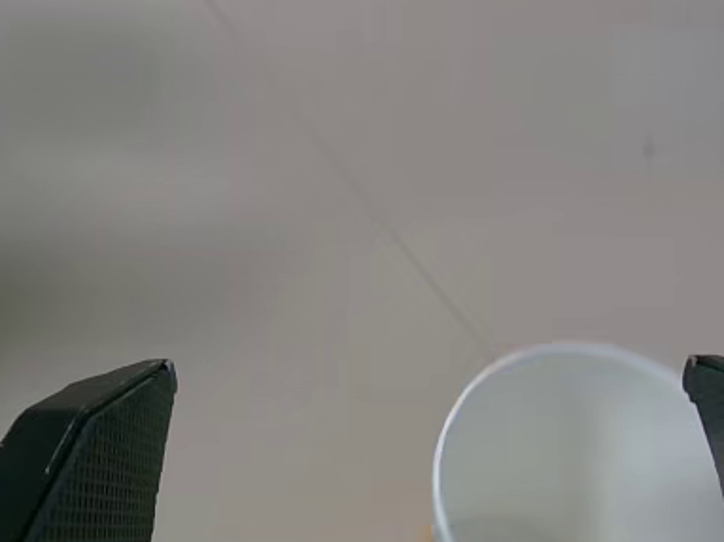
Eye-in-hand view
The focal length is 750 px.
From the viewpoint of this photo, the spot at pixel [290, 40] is 0.39 m away.
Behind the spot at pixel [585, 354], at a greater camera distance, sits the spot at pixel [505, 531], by 0.06 m.
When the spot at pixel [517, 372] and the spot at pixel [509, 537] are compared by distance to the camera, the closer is the spot at pixel [517, 372].
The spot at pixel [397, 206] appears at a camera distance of 0.32 m.
